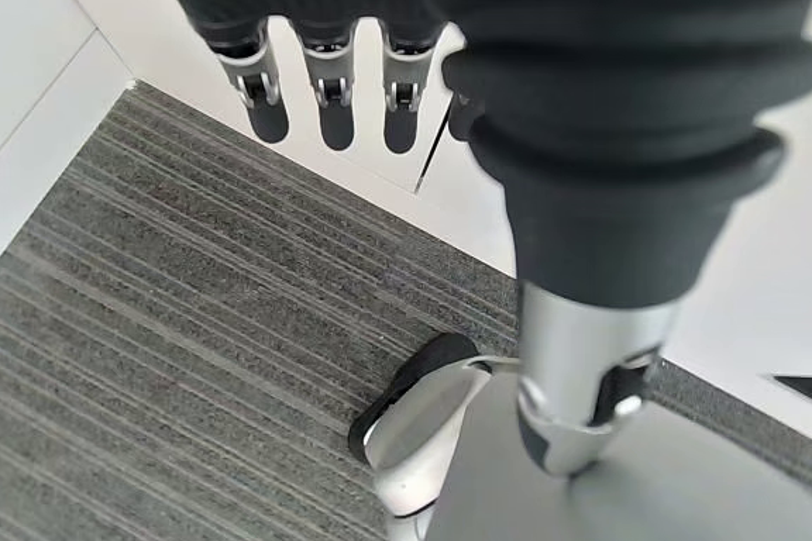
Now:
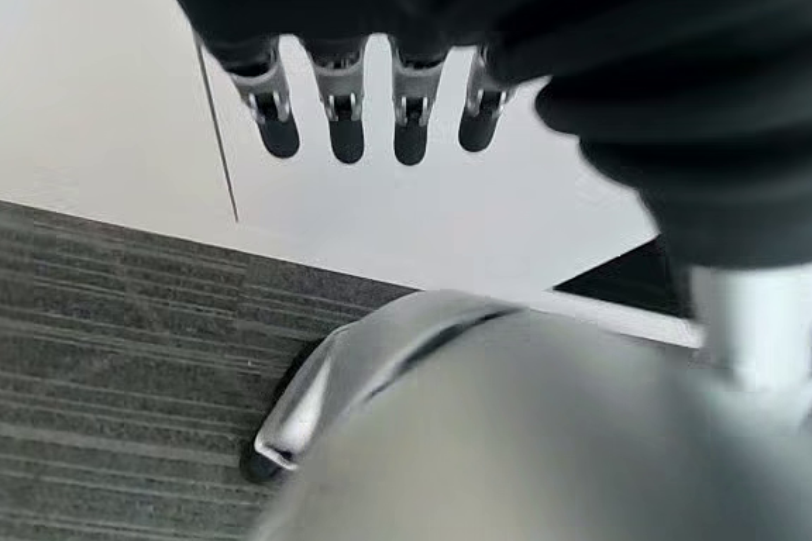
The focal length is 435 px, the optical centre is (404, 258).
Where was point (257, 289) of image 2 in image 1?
[407, 263]
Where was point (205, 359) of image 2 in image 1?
[341, 320]
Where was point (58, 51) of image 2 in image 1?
out of view
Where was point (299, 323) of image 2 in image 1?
[441, 312]
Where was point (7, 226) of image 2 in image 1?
[200, 137]
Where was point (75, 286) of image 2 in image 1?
[245, 212]
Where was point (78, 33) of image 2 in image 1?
out of view
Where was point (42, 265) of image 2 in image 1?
[222, 184]
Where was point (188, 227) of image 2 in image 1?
[360, 183]
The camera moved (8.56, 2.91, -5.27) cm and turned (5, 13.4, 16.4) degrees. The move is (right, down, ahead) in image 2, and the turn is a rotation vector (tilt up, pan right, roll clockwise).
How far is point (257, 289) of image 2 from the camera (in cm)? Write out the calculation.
Same point in image 1: (407, 263)
Lens distortion: small
Corrected for the turn = (407, 263) rotated by (-5, -13.4, -16.4) degrees = (312, 315)
Disparity in x = 312 - 257 = 55 px
Pixels from centre = 312 - 404 = -92 px
Depth = (focal length × move right - pixels from centre × move ahead) / disparity = (435 × 8.56 - (-92) × (-5.27)) / 55 = (3723.6 - 484.84) / 55 = 3238.76 / 55 = 58.9 cm
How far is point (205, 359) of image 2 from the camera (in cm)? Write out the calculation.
Same point in image 1: (341, 320)
Lens distortion: small
Corrected for the turn = (341, 320) rotated by (-5, -13.4, -16.4) degrees = (259, 396)
Disparity in x = 259 - 205 = 54 px
Pixels from centre = 259 - 404 = -145 px
Depth = (focal length × move right - pixels from centre × move ahead) / disparity = (435 × 8.56 - (-145) × (-5.27)) / 54 = (3723.6 - 764.15) / 54 = 2959.45 / 54 = 54.8 cm
